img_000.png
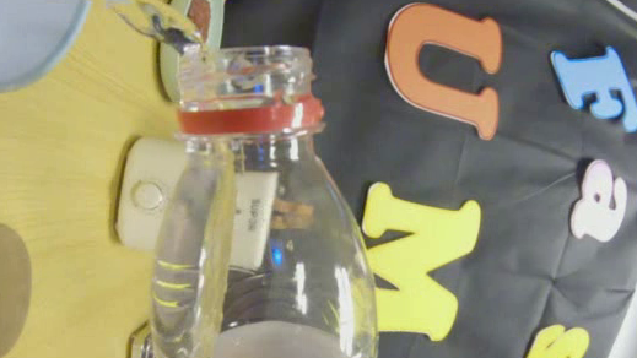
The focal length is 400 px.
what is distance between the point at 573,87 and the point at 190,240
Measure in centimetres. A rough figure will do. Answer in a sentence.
The distance from the point at 573,87 to the point at 190,240 is 122 centimetres.

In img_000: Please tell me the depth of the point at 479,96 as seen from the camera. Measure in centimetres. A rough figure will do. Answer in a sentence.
The distance from the camera to the point at 479,96 is 89 centimetres.

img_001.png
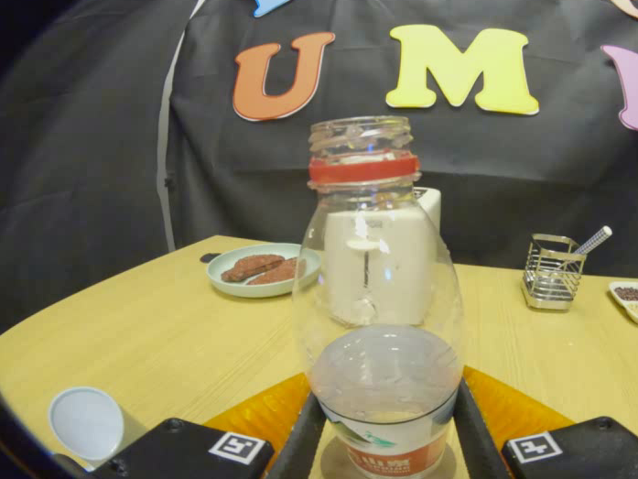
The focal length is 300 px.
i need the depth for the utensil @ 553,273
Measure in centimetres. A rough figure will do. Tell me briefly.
From the lens, the utensil @ 553,273 is about 31 centimetres away.

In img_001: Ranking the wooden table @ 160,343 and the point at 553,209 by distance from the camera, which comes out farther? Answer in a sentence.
Looking at the wooden table @ 160,343 and the point at 553,209, the one further back is the point at 553,209.

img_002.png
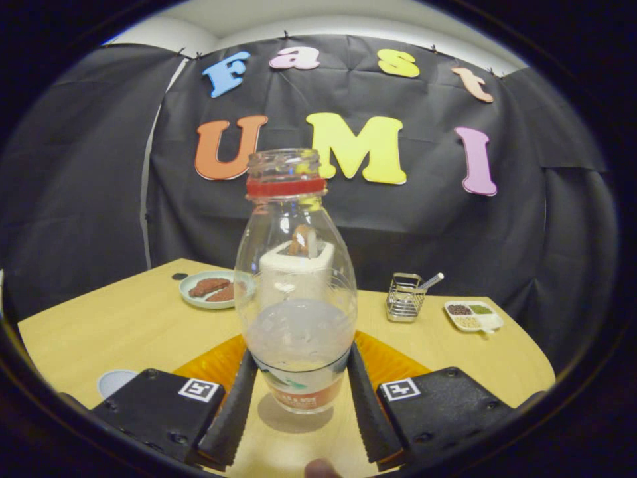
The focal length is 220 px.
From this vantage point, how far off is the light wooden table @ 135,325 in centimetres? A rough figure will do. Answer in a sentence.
The camera sees the light wooden table @ 135,325 at a depth of 31 centimetres.

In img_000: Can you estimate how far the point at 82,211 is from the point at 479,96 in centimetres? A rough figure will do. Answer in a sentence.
Measured in 3D, the distance from the point at 479,96 to the point at 82,211 is 86 centimetres.

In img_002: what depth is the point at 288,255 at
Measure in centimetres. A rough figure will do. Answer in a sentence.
The picture puts the point at 288,255 at a depth of 9 centimetres.

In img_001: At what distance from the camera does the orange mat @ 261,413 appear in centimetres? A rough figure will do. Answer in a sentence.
The camera is separated from the orange mat @ 261,413 by 10 centimetres.

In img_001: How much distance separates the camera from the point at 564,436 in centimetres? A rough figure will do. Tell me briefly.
The point at 564,436 sits 5 centimetres from the camera.

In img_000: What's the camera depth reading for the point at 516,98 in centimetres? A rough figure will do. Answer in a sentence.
The range from the camera to the point at 516,98 is 91 centimetres.

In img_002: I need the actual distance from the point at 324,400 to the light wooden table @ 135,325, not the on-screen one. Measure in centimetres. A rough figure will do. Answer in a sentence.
A string stretched from the point at 324,400 to the light wooden table @ 135,325 would measure 45 centimetres.

